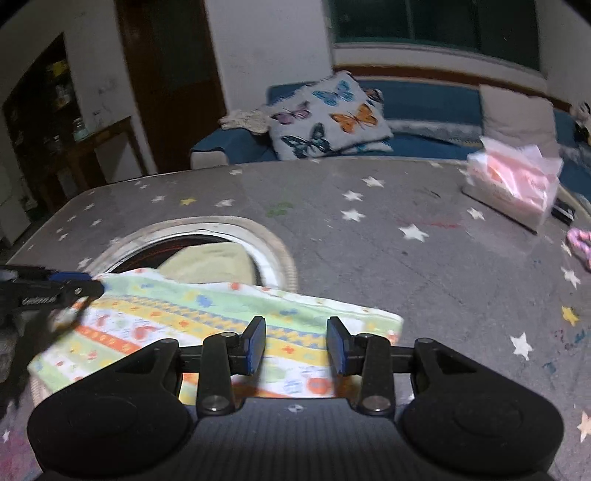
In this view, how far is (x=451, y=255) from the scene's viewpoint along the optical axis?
23.4cm

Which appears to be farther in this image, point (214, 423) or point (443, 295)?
point (443, 295)

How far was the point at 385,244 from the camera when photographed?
0.260 m

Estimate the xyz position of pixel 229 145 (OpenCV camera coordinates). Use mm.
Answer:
(-304, -513, 1181)

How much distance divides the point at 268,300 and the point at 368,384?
0.463 ft

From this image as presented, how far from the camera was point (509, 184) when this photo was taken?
247 millimetres

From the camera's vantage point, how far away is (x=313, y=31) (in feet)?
4.437

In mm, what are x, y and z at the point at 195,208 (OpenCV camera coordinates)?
(-144, -69, 378)

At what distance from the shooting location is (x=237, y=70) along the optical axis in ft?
5.251

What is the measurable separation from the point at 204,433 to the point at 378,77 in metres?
1.957

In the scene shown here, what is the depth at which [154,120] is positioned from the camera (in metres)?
2.030

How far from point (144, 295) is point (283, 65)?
6.119ft

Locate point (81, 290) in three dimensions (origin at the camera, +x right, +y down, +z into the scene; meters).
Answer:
(-0.221, 0.035, 0.220)

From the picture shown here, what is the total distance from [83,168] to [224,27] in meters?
2.059

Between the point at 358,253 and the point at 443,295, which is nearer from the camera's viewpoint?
the point at 443,295

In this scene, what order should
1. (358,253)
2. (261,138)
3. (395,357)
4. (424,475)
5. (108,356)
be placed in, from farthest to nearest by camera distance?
(261,138) → (358,253) → (108,356) → (395,357) → (424,475)

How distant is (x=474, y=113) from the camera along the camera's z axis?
128.5 centimetres

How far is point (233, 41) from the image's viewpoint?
145.6cm

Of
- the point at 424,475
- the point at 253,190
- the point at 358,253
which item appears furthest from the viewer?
the point at 253,190

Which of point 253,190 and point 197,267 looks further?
point 253,190

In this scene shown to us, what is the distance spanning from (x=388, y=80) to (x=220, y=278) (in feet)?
5.490

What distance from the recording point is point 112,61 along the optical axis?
158.9 cm

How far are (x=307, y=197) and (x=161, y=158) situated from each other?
2437 millimetres
